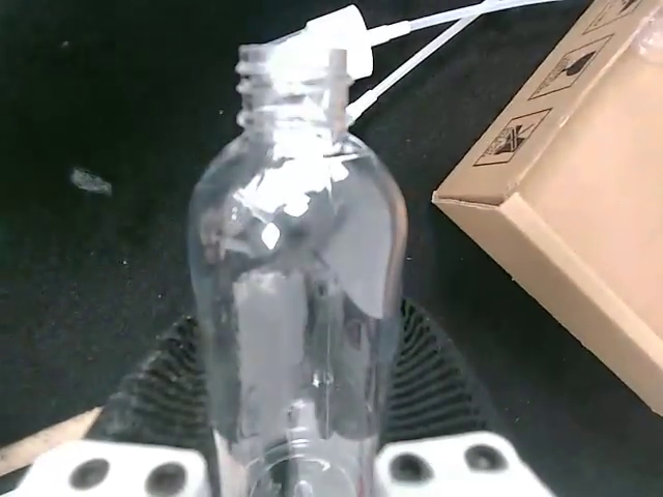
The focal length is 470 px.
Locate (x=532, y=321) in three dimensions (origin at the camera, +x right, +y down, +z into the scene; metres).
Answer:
(0.088, 0.033, 0.200)

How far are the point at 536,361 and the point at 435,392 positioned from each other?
0.427ft

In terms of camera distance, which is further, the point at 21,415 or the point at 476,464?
the point at 21,415

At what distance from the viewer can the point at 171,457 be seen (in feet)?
0.254

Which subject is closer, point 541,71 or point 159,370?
point 159,370

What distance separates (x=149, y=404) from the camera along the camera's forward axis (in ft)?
0.293

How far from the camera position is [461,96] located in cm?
17.9

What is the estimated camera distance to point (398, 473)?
78 millimetres

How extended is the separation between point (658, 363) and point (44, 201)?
8.31 inches

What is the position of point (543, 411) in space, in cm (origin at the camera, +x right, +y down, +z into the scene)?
(9.4, 7.3, 20.5)

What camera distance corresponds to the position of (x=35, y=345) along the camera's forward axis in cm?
16.8

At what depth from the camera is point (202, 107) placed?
16.7cm

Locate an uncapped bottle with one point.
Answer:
[289,206]

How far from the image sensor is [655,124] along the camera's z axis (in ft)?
0.639

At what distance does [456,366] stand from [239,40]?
0.132 metres

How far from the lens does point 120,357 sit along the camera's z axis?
173 mm

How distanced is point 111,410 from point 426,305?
0.131 metres
